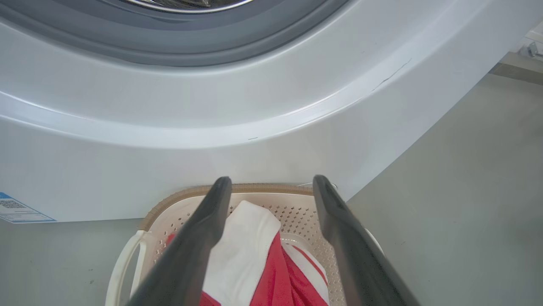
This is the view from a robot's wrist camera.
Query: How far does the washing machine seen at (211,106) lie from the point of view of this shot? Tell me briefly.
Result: 0.217 m.
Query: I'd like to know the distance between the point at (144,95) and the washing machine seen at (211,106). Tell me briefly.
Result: Approximately 0.064 m.
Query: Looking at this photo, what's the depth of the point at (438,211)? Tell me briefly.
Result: 0.530 m from the camera.
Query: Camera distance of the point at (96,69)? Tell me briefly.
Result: That's 0.175 m.
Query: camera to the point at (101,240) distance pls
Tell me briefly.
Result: Somewhere near 0.323 m.
